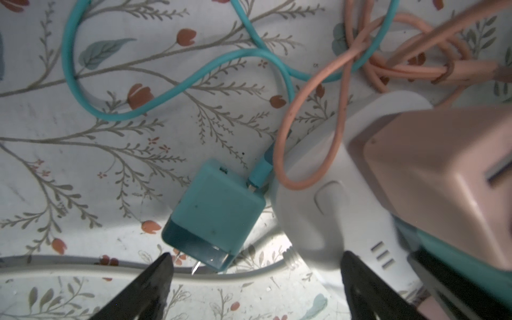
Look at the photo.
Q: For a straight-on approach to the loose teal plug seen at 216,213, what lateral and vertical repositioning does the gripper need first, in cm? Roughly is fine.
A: left 2 / up 2
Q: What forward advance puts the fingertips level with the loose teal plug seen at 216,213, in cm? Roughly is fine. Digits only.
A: 1
